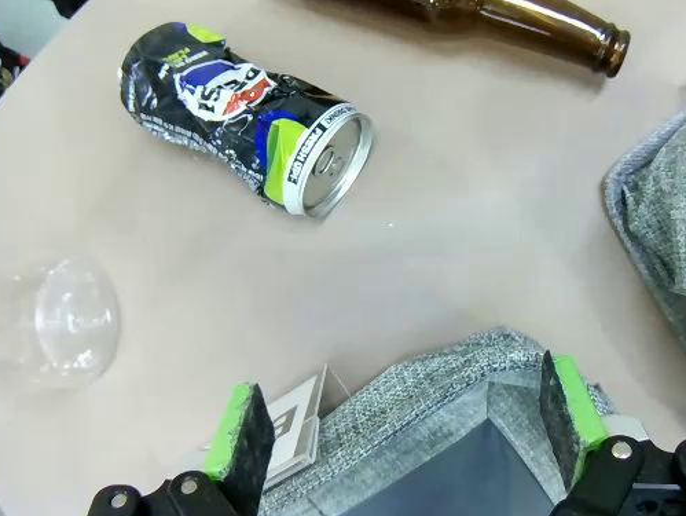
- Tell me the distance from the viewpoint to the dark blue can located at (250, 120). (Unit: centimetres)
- About 21.4 centimetres.
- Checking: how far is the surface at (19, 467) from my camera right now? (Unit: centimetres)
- About 29.3 centimetres.
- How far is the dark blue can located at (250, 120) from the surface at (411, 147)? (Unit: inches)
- About 3.2 inches.
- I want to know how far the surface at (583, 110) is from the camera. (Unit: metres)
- About 0.226 metres.
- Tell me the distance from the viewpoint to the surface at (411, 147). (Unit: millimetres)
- About 245 millimetres.
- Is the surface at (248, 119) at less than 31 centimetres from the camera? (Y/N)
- Y.
